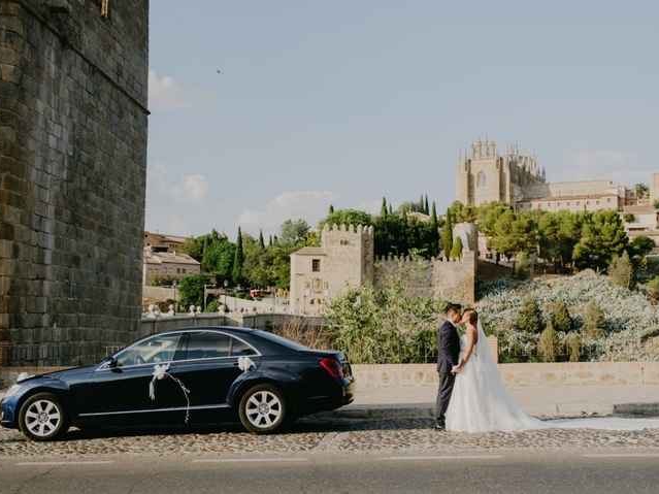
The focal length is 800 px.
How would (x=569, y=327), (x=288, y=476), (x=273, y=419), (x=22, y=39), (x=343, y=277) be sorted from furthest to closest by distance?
(x=343, y=277)
(x=569, y=327)
(x=22, y=39)
(x=273, y=419)
(x=288, y=476)

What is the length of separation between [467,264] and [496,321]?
1945 centimetres

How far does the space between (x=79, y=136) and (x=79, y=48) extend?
175 cm

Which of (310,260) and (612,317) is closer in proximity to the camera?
(612,317)

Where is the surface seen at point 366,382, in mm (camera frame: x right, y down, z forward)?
(661, 2401, 14195)

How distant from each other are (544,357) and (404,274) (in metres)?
31.3

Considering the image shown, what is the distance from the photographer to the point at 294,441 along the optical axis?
856 centimetres

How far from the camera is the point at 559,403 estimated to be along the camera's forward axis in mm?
11300

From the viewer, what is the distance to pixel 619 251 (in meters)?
77.7

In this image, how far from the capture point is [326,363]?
29.3 feet

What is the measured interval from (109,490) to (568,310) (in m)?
54.3

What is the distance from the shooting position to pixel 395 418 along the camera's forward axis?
10.6 metres

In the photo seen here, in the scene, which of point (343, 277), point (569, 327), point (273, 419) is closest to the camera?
point (273, 419)

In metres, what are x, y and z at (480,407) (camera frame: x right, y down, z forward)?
(1.74, 1.86, 9.22)

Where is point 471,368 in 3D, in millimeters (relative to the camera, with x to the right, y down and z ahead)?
(1671, 1429, 9361)

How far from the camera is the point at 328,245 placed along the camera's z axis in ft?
235

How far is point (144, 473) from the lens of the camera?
22.9 feet

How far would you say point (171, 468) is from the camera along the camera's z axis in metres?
7.20

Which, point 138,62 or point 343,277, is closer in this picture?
point 138,62

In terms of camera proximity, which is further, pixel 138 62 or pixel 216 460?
pixel 138 62

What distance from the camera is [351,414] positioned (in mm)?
10591

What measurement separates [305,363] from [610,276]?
6713 centimetres

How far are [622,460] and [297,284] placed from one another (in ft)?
227
